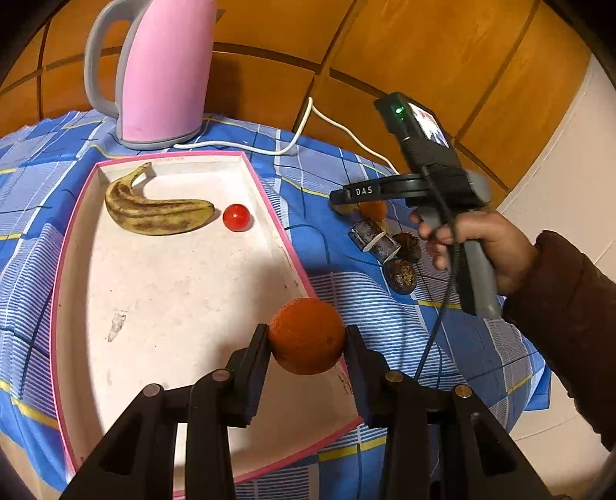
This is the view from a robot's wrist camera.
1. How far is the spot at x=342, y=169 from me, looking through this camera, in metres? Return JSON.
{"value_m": 0.401}
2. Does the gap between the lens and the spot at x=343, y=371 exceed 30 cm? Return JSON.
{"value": false}
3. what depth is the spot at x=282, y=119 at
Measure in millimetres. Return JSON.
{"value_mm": 421}
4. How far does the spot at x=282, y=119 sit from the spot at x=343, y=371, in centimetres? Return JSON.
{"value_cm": 47.5}
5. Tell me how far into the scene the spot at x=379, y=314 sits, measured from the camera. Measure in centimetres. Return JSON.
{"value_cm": 19.0}
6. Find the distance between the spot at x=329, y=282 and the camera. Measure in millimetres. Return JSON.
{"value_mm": 204}
